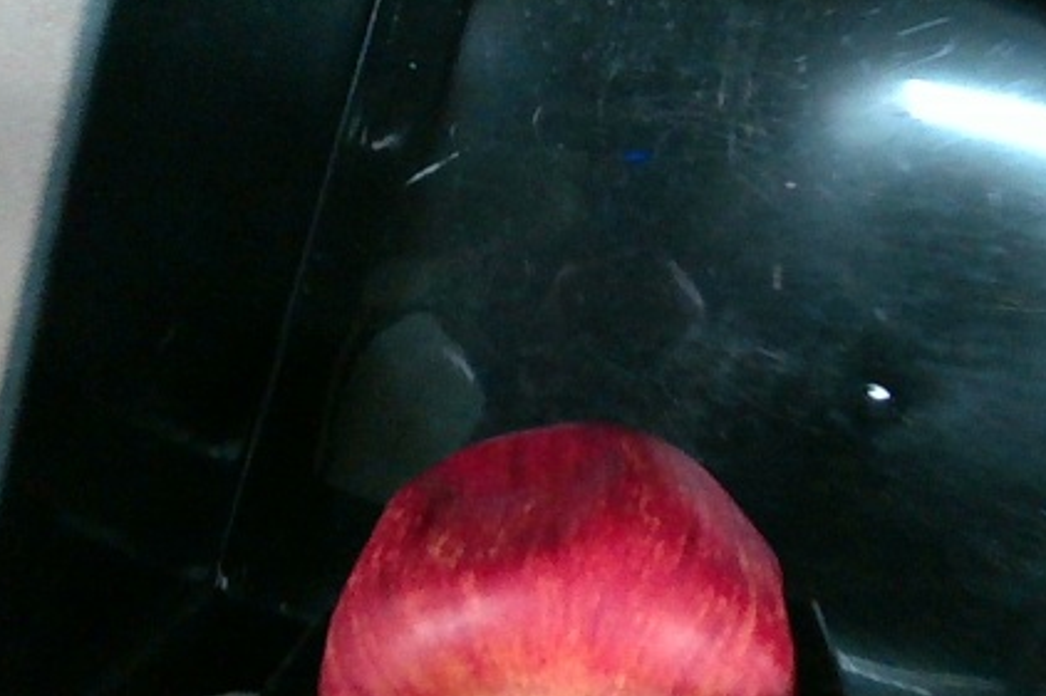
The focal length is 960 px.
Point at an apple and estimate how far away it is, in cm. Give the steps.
Location: (556, 660)
Opposite edges: (323, 660), (794, 660)
Apparent size = 794 - 323 = 471 px
True size ≈ 6.0 cm
Depth = focal length × true size / apparent size = 960 × 6.0 / 471 = 12.2 cm
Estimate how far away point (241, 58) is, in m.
0.182
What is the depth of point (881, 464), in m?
0.253
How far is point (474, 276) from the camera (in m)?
0.246
